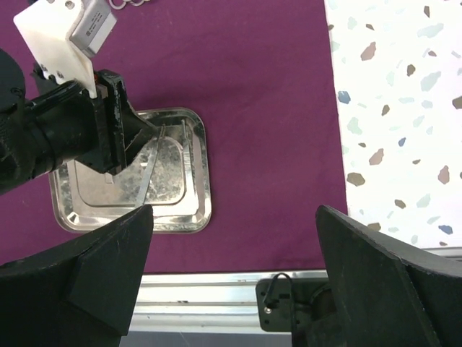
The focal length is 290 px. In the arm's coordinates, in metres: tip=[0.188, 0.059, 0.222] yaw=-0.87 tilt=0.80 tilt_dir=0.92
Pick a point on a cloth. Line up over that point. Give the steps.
Cloth: at (246, 63)
Where the gripper would land: (273, 175)
Offset right in the image: about -0.033 m
Offset up in the image: about 0.136 m
Image right, in the arm's axes = (cos(yaw), sin(yaw)) = (cos(-0.87), sin(-0.87)) = (0.645, -0.764)
Image up, in the arm's axes = (-sin(yaw), cos(yaw)) = (0.764, 0.645)
Move = offset right * image right + offset up * image up = -0.033 * (0.645, -0.764) + 0.136 * (0.764, 0.645) = (0.083, 0.113) m
Goal = tip + move = (0.188, 0.059) + (0.083, 0.113) = (0.271, 0.172) m
Length of the move = sqrt(0.083^2 + 0.113^2) = 0.140 m
Lined up to begin with (within 0.02 m)? 0.140 >= 0.02, so no
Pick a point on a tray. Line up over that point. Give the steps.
Tray: at (167, 176)
Where the gripper would land: (273, 175)
Offset right in the image: about -0.142 m
Offset up in the image: about -0.003 m
Image right, in the arm's axes = (cos(yaw), sin(yaw)) = (cos(-0.87), sin(-0.87)) = (0.645, -0.764)
Image up, in the arm's axes = (-sin(yaw), cos(yaw)) = (0.764, 0.645)
Move = offset right * image right + offset up * image up = -0.142 * (0.645, -0.764) + (-0.003) * (0.764, 0.645) = (-0.094, 0.107) m
Goal = tip + move = (0.188, 0.059) + (-0.094, 0.107) = (0.094, 0.166) m
Length of the move = sqrt((-0.094)^2 + 0.107^2) = 0.142 m
Lined up to begin with (within 0.02 m)? 0.142 >= 0.02, so no
